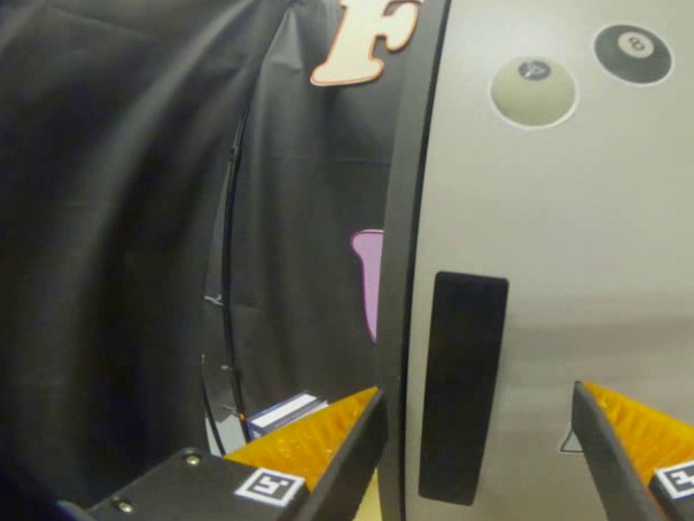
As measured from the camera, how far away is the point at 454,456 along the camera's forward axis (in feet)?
0.558

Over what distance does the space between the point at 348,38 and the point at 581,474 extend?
2.679 feet

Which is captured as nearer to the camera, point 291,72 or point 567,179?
point 567,179

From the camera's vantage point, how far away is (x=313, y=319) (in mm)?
708

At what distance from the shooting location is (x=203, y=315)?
2.699ft

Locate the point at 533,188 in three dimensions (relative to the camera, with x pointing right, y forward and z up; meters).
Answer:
(0.081, 0.147, 0.037)

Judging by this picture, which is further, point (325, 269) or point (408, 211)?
point (325, 269)

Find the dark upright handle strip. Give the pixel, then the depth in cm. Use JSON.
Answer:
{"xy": [462, 387], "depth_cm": 16.5}

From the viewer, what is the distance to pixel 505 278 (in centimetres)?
15.6

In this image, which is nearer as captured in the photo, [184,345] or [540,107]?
[540,107]

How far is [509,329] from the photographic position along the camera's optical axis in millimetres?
156

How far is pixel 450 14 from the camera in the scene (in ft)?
0.539

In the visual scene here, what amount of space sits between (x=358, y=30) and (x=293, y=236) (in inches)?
18.95

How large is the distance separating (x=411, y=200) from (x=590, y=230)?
0.280 feet

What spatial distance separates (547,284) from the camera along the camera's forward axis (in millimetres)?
146

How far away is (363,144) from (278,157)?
7.63 inches

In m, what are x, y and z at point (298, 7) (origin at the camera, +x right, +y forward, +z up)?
(-0.193, 0.734, 0.691)

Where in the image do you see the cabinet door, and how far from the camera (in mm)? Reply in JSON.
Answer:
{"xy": [659, 274], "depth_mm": 119}

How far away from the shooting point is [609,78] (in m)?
0.124
